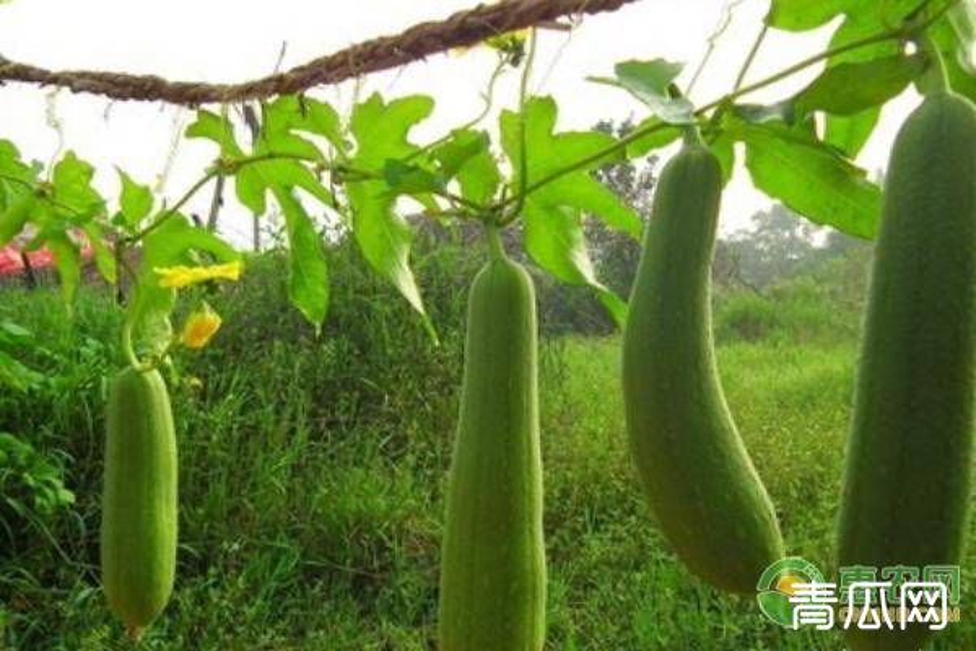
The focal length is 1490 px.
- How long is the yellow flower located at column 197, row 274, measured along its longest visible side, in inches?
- 3.1 inches
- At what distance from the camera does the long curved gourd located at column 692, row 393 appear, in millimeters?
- 883 millimeters
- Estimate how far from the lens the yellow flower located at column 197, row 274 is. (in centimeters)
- 145.8 centimeters
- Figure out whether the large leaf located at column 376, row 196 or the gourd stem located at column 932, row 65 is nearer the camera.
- the gourd stem
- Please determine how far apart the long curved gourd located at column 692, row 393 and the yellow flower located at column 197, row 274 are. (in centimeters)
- 71.0 centimeters
